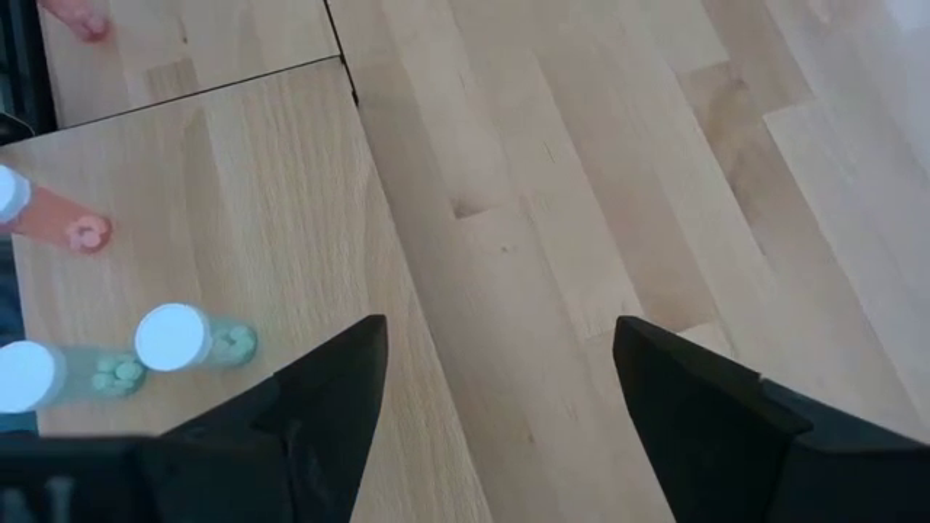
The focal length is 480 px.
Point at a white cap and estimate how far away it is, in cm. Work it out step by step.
Location: (172, 331)
Endpoints: (135, 337), (211, 337)
Span in pixels = 211 - 135 = 76 px
Actual span ~ 2.8 cm
Distance from the camera = focal length * actual span / span in pixels = 480 * 2.8 / 76 = 17.7 cm
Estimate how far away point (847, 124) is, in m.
0.34
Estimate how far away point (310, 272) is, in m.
0.25
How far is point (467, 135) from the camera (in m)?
0.33
